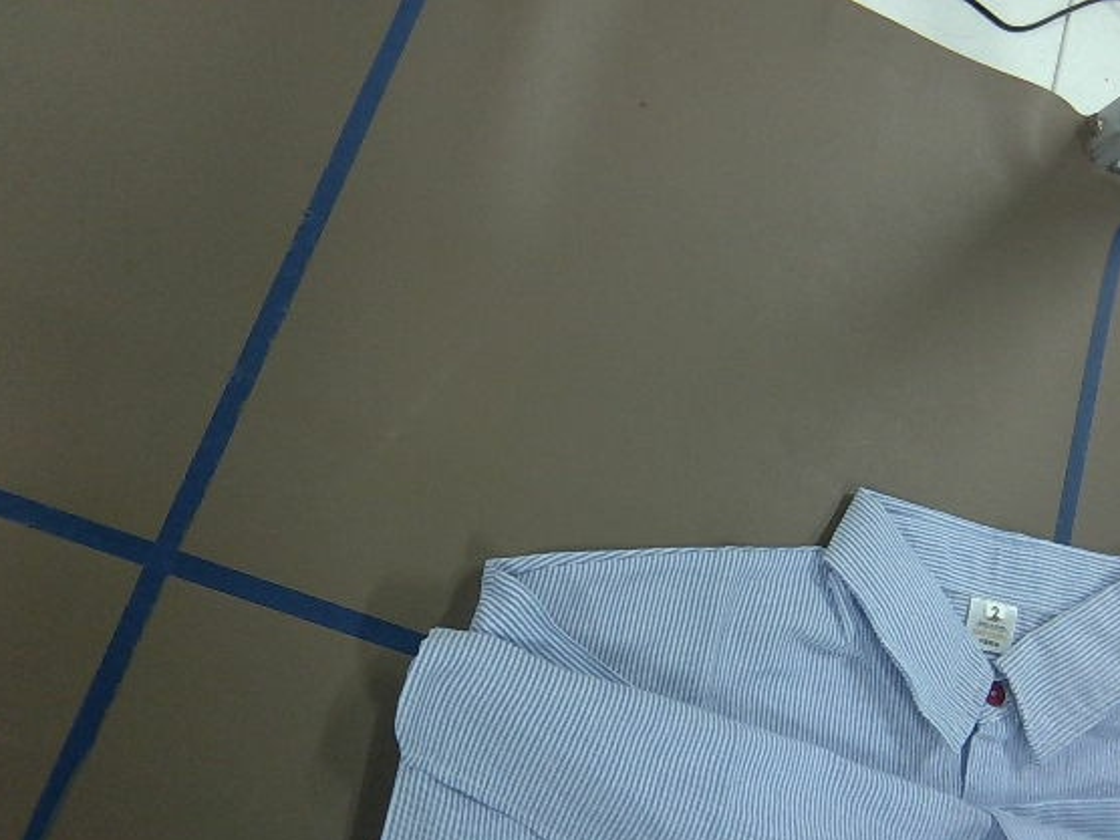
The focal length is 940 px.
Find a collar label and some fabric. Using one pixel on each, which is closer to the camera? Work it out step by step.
Collar label: at (994, 621), depth ≈ 45.5 cm
Fabric: at (679, 754), depth ≈ 39.6 cm
Compare the depths: 39.6 < 45.5
Closer: fabric
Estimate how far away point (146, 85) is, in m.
0.405
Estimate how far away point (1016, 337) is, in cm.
49.2
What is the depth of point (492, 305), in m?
0.425
